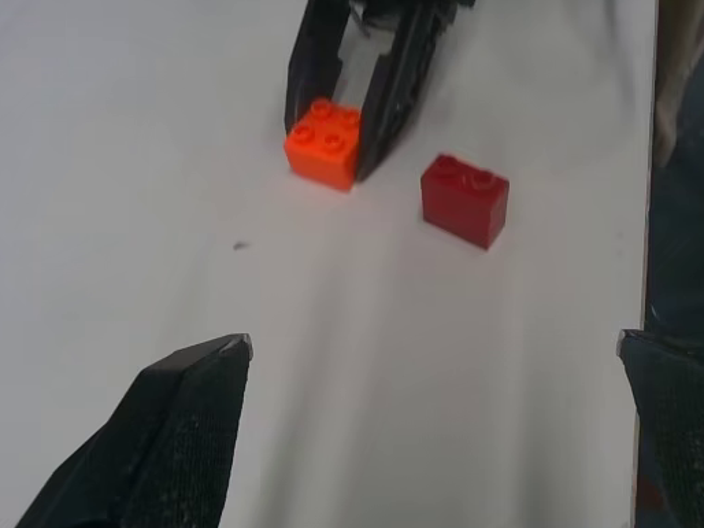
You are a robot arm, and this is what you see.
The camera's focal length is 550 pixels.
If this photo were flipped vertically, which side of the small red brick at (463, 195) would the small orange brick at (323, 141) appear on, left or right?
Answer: left
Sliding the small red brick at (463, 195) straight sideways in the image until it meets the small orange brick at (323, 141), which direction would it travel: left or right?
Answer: left
